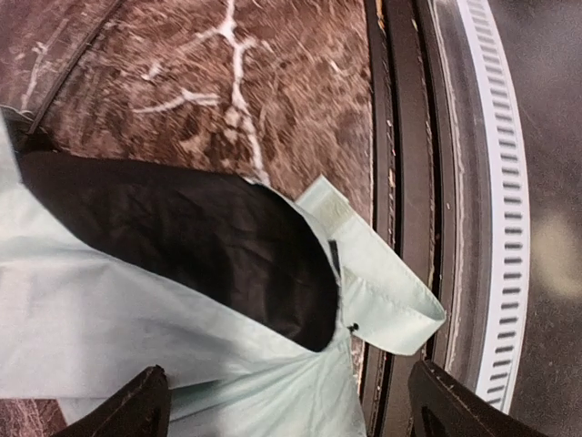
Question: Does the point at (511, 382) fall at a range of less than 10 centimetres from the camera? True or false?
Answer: false

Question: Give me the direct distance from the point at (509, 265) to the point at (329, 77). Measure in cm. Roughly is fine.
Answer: 19 centimetres

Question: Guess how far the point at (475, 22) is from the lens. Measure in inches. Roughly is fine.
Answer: 8 inches

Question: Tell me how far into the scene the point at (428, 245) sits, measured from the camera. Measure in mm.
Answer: 191 millimetres

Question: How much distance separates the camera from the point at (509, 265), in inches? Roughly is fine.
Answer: 7 inches

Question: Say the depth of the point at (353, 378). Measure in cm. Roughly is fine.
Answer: 18 centimetres

